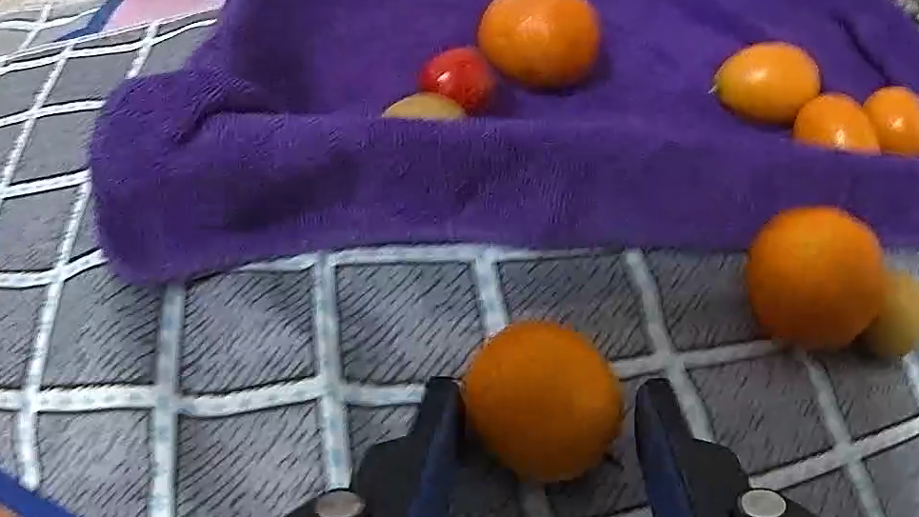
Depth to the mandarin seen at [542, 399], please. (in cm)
Somewhere near 10.5 cm.
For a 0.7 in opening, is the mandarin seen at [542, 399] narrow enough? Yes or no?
no
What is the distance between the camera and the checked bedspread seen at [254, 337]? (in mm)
About 124 mm.
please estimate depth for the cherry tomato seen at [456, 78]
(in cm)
16.5 cm, roughly.
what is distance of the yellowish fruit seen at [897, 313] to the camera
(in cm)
14.7 cm from the camera.
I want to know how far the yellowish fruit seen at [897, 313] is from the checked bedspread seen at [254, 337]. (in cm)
Best guess: 17.1 cm.
